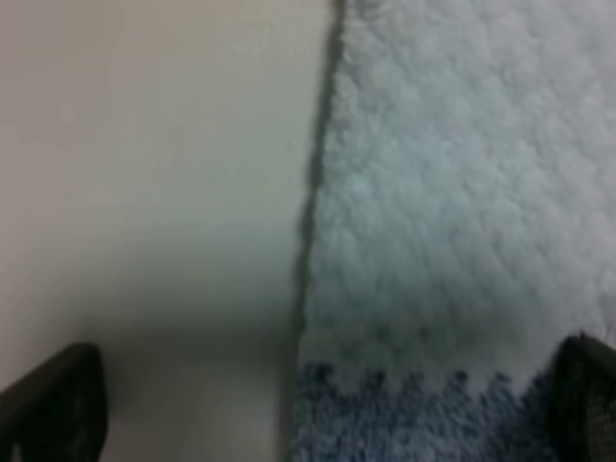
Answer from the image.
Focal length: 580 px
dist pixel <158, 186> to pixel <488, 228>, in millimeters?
60 mm

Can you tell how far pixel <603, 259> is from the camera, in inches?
4.2 in

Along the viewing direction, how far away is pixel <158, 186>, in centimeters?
10.7 cm

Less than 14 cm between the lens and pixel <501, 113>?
yes

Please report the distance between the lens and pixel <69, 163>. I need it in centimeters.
10.5 cm

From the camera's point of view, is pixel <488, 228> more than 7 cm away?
yes

